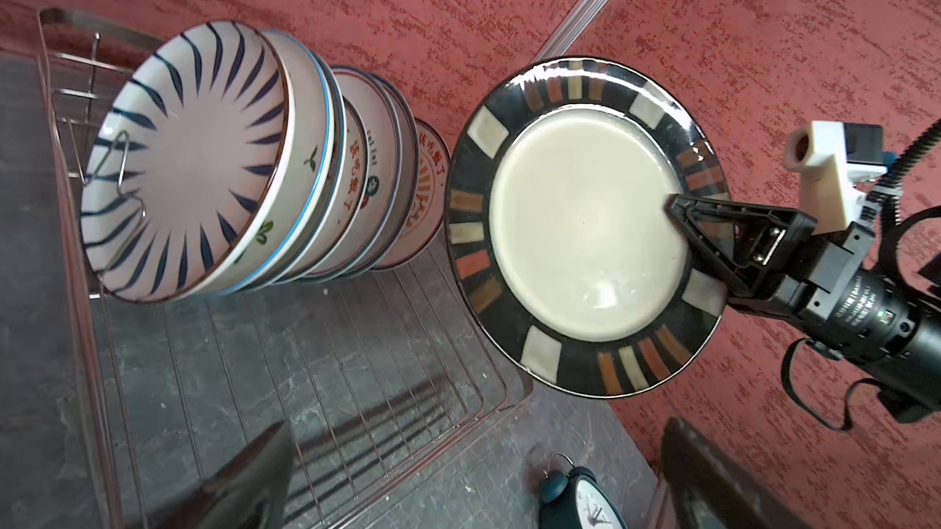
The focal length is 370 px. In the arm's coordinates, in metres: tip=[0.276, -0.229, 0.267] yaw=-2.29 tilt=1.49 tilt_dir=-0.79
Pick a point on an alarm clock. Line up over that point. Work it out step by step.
Alarm clock: pixel (596, 521)
Going straight down, the gripper lands: below the image
Error right in the image ~ 0.332 m
Error up in the image ~ 0.123 m
Image right, in the arm's axes = (cos(yaw), sin(yaw)) = (cos(-2.29), sin(-2.29)) = (-0.659, -0.752)
Image up, in the arm's axes = (-sin(yaw), cos(yaw)) = (0.752, -0.659)
Move = error right * image right + error up * image up = 0.332 * (-0.659, -0.752) + 0.123 * (0.752, -0.659) = (-0.126, -0.331) m
Target = tip + move = (0.276, -0.229) + (-0.126, -0.331) = (0.150, -0.560) m
Length of the move = sqrt((-0.126)**2 + (-0.331)**2) = 0.354 m
Already lined up (within 0.02 m)? 0.354 >= 0.02, so no
